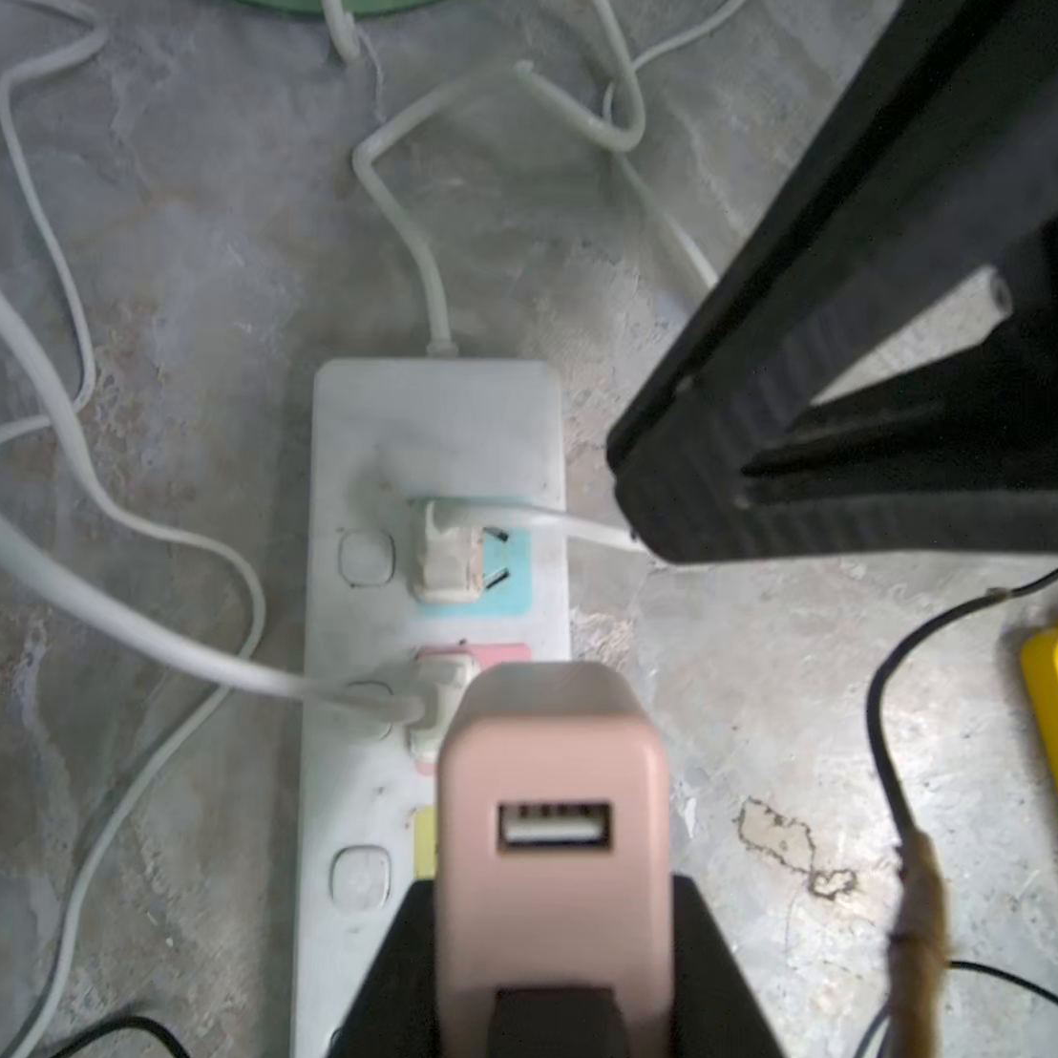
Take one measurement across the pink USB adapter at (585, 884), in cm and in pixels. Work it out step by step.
True size ~ 2.5 cm
Edges: (435, 884), (670, 884)
Size in pixels = 670 - 435 = 235 px
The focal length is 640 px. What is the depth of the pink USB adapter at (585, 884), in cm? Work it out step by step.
Distance = focal length * true size / size in pixels = 640 * 2.5 / 235 = 6.8 cm
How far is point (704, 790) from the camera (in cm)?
21.5
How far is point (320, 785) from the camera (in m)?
0.179
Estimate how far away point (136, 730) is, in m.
0.204
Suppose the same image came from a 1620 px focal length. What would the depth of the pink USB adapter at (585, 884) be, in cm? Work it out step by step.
Distance = focal length * true size / size in pixels = 1620 * 2.5 / 235 = 17.2 cm
